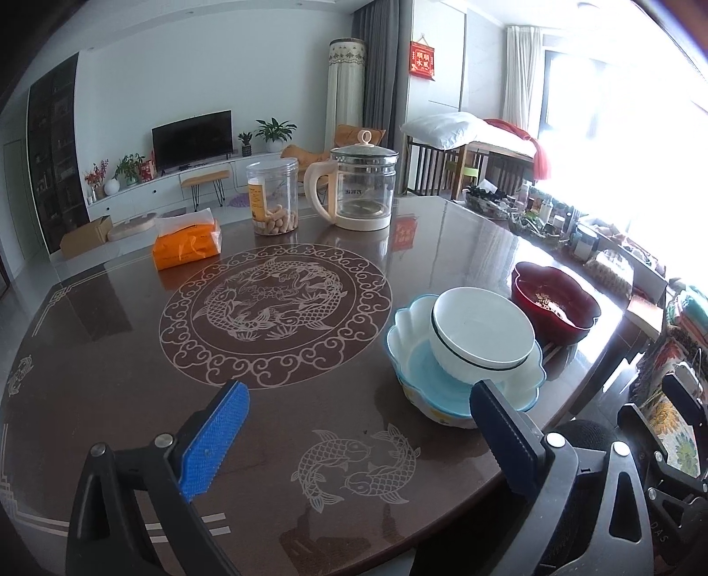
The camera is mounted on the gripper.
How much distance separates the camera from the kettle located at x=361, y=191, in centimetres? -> 55.5 cm.
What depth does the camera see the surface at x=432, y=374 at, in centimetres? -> 26.9 cm.
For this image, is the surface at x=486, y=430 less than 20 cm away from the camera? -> Yes.
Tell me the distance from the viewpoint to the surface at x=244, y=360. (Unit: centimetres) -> 29.7 cm.
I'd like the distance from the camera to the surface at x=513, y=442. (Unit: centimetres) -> 7.0 cm.
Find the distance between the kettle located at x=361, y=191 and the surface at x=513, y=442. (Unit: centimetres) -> 56.7 cm.
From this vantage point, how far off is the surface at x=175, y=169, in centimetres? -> 210.5 cm.
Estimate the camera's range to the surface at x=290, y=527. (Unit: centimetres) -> 16.2 cm.
